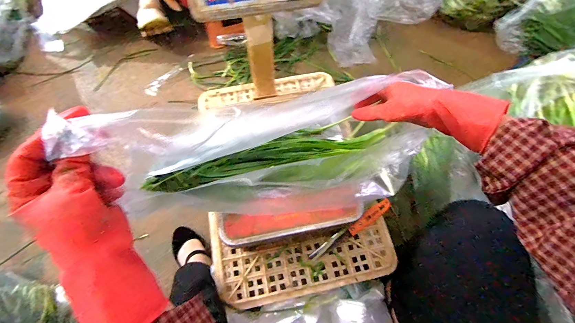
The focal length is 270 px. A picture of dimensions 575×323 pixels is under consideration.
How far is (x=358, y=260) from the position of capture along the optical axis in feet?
1.91

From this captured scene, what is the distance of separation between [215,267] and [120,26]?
3.503ft

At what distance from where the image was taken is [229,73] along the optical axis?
3.268 ft

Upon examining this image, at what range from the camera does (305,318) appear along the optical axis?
1.853ft

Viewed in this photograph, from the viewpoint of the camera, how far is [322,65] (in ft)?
3.40

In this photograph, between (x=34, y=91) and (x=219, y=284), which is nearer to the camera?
(x=219, y=284)

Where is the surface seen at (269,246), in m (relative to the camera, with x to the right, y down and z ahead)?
(-0.041, 0.188, 0.594)

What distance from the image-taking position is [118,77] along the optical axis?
3.273 ft

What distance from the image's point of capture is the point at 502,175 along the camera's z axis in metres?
0.31

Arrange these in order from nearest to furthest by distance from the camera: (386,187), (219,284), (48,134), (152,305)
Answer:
(48,134), (152,305), (386,187), (219,284)

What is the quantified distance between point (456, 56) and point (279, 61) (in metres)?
0.70

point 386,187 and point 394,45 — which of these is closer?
point 386,187

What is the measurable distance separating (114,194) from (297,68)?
0.89 meters

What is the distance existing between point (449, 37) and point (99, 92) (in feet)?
4.42

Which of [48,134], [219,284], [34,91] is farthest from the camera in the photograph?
[34,91]

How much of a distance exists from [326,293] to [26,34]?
1.49 m

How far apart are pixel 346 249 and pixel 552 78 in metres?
0.53

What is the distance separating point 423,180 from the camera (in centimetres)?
73.4

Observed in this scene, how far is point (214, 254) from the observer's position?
58.6 centimetres

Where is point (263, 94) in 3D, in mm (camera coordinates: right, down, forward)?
(-64, -179, 717)

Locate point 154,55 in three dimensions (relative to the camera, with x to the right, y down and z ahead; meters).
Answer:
(-0.517, -0.410, 1.041)

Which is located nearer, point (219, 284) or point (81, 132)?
point (81, 132)

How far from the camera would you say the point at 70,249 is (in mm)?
212
